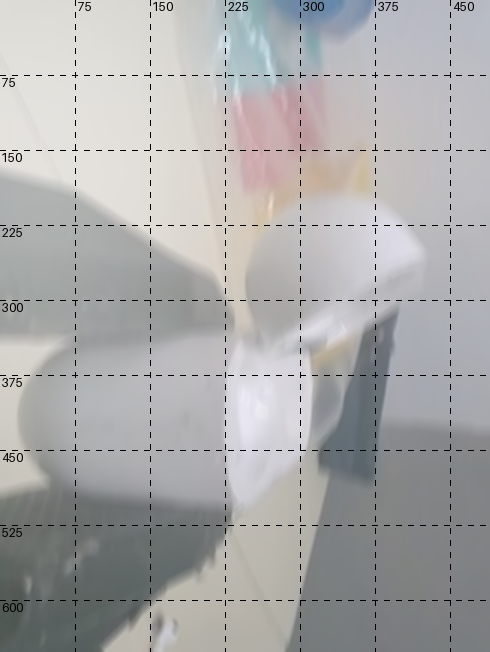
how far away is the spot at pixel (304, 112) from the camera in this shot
48.9 cm
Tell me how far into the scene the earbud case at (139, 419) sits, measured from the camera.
6.9 cm
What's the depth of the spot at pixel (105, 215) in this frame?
6.7 cm
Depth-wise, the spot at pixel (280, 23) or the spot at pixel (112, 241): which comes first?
the spot at pixel (112, 241)
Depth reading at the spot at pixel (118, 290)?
6.6 cm
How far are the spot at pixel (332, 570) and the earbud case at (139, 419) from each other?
82.8 cm
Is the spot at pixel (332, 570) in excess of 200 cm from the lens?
no
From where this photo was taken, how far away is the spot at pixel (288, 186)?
50.3 cm
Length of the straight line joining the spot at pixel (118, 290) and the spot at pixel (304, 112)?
45.5 cm
